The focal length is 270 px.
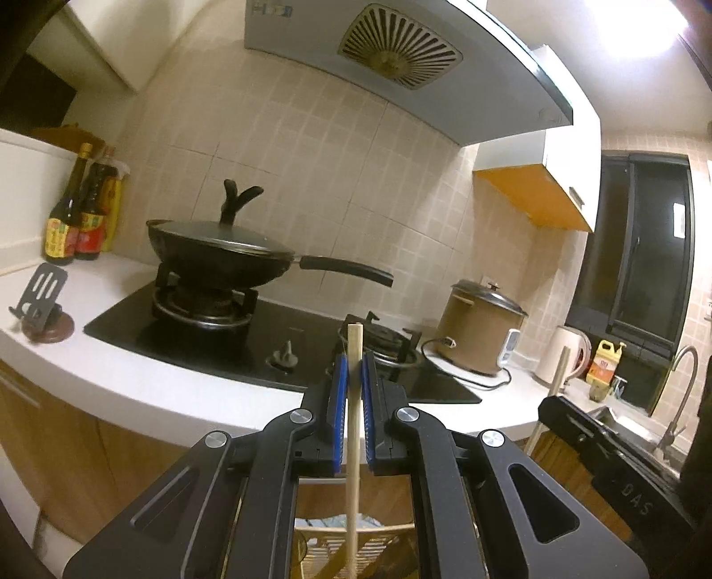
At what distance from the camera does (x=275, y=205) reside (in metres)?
0.748

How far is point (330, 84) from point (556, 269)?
1214 millimetres

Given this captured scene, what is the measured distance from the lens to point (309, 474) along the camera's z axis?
0.213 ft

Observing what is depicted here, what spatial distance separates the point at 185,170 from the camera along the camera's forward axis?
0.620 metres

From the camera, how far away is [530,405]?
0.568m

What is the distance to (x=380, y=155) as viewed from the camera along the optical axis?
0.816 meters

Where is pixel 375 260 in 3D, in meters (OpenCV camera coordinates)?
(0.065, -0.115, 0.900)

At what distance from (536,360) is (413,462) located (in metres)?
1.342

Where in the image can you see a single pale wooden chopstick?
(353,445)

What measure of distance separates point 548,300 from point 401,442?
1308mm

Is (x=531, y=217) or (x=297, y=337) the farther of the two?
(x=531, y=217)

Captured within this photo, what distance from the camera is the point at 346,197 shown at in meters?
0.815

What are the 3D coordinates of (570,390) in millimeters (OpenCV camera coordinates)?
(879, 392, 819)

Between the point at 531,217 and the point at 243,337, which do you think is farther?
the point at 531,217

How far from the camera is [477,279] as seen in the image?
3.566ft

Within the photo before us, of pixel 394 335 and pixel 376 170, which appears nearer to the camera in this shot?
pixel 394 335

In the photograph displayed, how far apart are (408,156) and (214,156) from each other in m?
0.629

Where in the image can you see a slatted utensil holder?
(374,540)

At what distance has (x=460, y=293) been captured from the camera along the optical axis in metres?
0.773
